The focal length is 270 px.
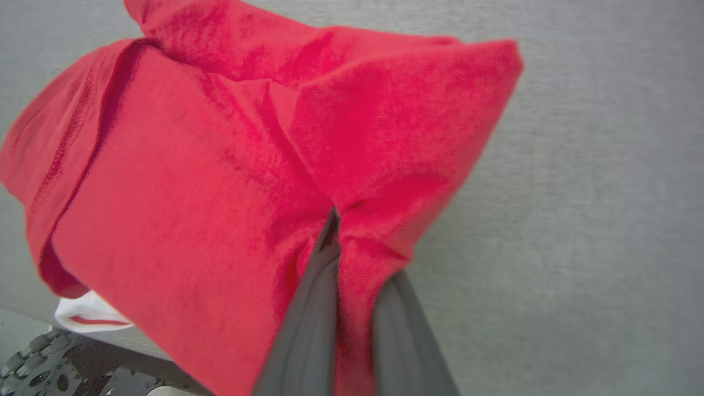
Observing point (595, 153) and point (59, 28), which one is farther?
point (59, 28)

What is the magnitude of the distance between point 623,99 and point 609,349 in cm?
12.3

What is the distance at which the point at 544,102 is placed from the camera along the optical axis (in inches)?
5.29

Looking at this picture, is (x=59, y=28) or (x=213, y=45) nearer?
(x=213, y=45)

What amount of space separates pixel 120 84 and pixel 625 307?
0.275 metres

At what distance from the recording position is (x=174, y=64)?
13.5 centimetres

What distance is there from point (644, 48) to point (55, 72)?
367mm

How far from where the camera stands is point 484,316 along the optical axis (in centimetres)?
13.3

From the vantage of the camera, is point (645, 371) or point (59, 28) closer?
point (645, 371)

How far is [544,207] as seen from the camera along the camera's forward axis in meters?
0.130

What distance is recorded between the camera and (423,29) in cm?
14.7

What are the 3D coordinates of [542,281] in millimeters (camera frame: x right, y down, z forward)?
(93, 42, 129)

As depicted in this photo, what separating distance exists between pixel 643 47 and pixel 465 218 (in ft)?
0.425

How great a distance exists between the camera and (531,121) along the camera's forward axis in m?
0.134

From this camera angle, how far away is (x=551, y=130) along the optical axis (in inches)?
5.22

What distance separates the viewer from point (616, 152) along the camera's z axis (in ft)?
0.418

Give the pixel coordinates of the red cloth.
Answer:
[220,165]

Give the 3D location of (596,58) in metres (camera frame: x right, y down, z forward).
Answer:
(0.126, -0.070, 0.134)
